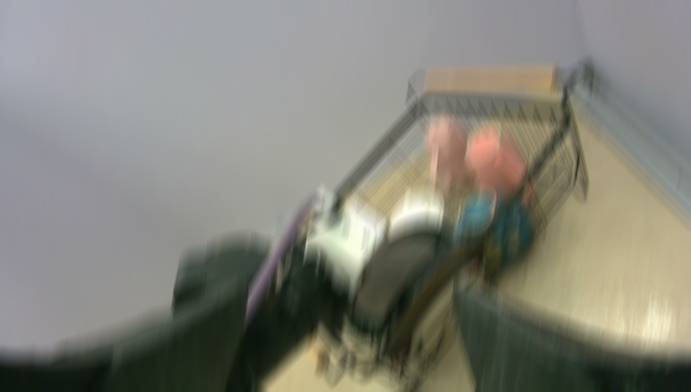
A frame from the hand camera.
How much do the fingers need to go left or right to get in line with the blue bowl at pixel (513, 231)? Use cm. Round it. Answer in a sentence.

With respect to the gripper tips, the lateral displacement of the blue bowl at pixel (513, 231) is 23 centimeters right.

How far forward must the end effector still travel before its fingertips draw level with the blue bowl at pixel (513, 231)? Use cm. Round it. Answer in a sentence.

The blue bowl at pixel (513, 231) lies ahead of the gripper tips, along the gripper axis, by 25 centimeters.

